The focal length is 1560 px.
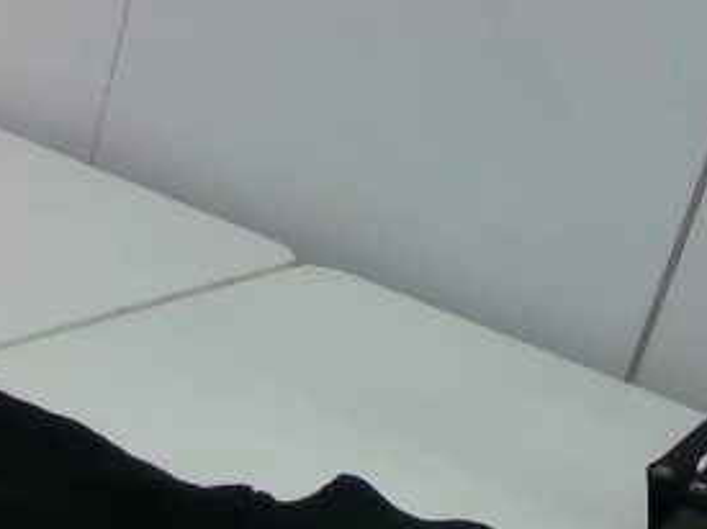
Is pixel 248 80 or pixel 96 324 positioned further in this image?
pixel 248 80

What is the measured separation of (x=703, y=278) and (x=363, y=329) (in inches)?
8.00

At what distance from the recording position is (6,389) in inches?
24.79

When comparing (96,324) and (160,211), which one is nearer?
(96,324)

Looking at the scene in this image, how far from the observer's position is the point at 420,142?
3.122 ft

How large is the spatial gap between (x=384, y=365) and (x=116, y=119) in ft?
1.037

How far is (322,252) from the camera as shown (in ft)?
3.234

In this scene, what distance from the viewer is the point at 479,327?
3.047 feet

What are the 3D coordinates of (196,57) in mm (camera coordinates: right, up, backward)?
(-99, 131, -994)

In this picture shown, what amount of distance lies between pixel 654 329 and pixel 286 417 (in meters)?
0.311

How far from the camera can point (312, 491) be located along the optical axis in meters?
0.617

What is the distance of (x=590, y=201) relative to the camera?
92.0cm

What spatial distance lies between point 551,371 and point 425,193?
14.5 centimetres

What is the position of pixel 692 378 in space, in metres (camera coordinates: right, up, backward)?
(0.197, -0.067, -0.917)

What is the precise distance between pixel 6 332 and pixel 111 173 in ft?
1.154

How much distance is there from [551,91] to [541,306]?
0.128 metres

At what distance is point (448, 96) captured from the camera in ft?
3.083

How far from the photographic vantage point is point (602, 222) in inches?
36.20

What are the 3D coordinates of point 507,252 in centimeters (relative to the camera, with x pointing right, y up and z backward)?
(9.2, 0.7, -94.4)

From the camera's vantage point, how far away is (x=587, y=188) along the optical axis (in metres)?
0.919
